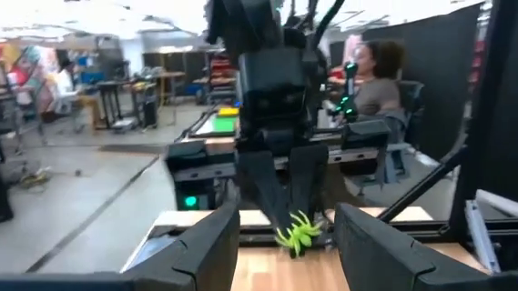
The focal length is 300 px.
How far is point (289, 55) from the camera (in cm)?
21.5
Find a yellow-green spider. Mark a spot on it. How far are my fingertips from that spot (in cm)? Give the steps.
Where the fingertips would meet: at (290, 217), depth ~ 11.0 cm
Yellow-green spider: at (302, 231), depth ~ 20.2 cm
Ahead = object depth - fingertip depth = 20.2 - 11.0 = 9.2 cm
Right of the fingertips ~ 1.7 cm
Down from the fingertips ~ 2.6 cm
Straight-line distance = sqrt(ahead**2 + right**2 + down**2) = sqrt(9.2**2 + 1.7**2 + 2.6**2) = 9.7 cm
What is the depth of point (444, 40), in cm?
319.0
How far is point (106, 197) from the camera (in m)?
3.072
